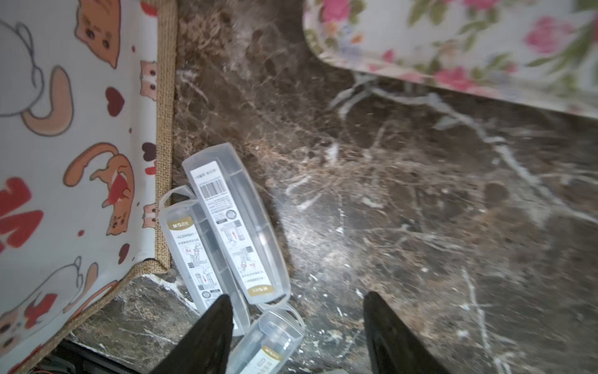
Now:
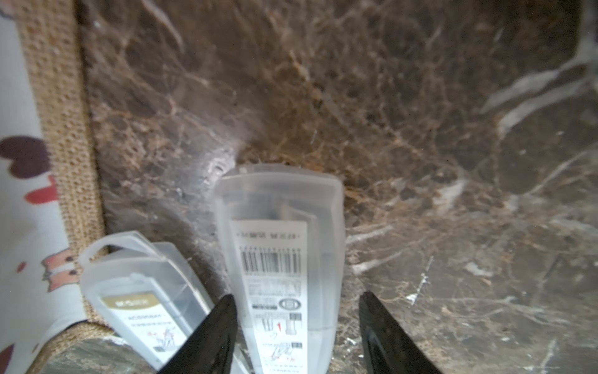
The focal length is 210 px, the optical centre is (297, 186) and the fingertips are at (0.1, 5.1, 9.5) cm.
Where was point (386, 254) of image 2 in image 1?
[312, 196]
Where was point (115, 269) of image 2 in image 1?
[174, 206]
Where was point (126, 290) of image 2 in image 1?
[178, 215]
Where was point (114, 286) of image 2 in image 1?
[173, 214]
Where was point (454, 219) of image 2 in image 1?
[341, 167]
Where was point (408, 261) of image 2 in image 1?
[327, 200]
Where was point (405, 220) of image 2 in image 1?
[315, 171]
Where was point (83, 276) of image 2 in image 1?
[160, 213]
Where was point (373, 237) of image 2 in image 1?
[302, 184]
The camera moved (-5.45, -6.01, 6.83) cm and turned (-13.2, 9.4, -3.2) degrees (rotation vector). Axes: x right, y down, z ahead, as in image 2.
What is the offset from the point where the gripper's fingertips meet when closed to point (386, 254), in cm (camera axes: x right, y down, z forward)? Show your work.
Match in image 1: (312, 196)
Lens distortion: small
With the camera's turn undone = (312, 196) rotated by (13.2, -9.4, 3.2) degrees = (278, 147)
Shift in x = 278 - 386 = -108 px
Pixels from centre = 278 - 297 = -19 px
Depth = (focal length * move right - pixels from centre * move ahead) / shift = (210 * (-5.45) - (-19) * 6.83) / (-108) = (-1144.5 - (-129.77)) / (-108) = -1014.73 / (-108) = 9.4 cm
Right of the camera = (x - centre x) * depth / focal length = (386 - 297) * 9.4 / 210 = 4.0 cm
Down from the camera = (y - centre y) * depth / focal length = (254 - 186) * 9.4 / 210 = 3.0 cm
Offset = (right, down, depth) - fingertips = (4.0, 3.0, 9.4) - (0.1, 5.1, 9.5) = (3.9, -2.1, -0.1) cm
Would the fingertips close on that exact spot? no
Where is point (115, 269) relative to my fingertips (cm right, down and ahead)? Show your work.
Match in image 1: (174, 206)
Lens distortion: small
With the camera's turn undone = (174, 206) rotated by (13.2, -9.4, 3.2) degrees = (121, 148)
Shift in y = 148 - 269 = -121 px
Pixels from centre = 148 - 186 = -38 px
Depth = (focal length * move down - pixels from centre * move ahead) / shift = (210 * (-6.01) - (-38) * 6.83) / (-121) = (-1262.1 - (-259.54)) / (-121) = -1002.56 / (-121) = 8.3 cm
Right of the camera ~ -7.2 cm
Down from the camera ~ 3.1 cm
Offset = (right, down, depth) - fingertips = (-7.2, 3.1, 8.3) - (0.1, 5.1, 9.5) = (-7.3, -2.0, -1.2) cm
Would the fingertips close on that exact spot? no
